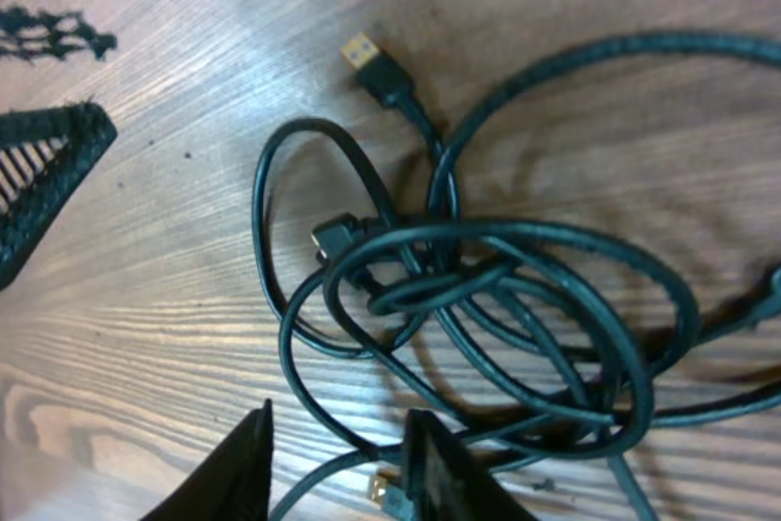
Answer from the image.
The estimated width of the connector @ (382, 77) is 1.5 cm.
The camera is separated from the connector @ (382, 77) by 17.8 cm.
